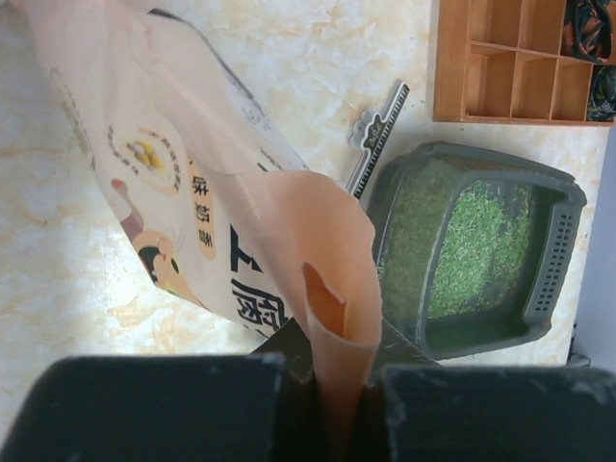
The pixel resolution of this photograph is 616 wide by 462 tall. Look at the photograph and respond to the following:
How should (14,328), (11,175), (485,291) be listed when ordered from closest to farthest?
(11,175), (14,328), (485,291)

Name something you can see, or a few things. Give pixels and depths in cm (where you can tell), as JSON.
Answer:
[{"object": "black strip", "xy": [377, 135], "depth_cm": 47.4}, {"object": "peach paper bag", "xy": [185, 192]}, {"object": "box", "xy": [562, 231], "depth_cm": 56.6}, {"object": "orange organiser tray", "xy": [522, 67]}, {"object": "litter", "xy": [483, 241], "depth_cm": 60.1}]

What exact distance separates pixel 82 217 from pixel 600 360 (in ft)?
3.13

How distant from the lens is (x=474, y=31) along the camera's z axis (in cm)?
50.9

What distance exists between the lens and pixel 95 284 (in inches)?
15.34

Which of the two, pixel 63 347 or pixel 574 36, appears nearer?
pixel 63 347

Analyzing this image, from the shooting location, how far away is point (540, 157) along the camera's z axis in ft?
2.06

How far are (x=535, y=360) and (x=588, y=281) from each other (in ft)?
0.74

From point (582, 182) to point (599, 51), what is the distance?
0.24 m

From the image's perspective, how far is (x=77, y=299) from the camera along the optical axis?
38.6cm

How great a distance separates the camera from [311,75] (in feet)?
1.43

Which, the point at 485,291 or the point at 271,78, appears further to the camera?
the point at 485,291

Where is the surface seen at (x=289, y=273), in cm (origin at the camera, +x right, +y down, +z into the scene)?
(-0.5, 1.2, 12.0)

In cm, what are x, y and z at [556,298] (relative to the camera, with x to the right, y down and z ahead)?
(37.4, 10.2, 59.5)

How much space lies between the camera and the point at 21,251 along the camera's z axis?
1.179 ft

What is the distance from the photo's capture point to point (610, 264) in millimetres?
777

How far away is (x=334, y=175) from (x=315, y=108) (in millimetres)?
77

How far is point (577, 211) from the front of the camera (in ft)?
1.83
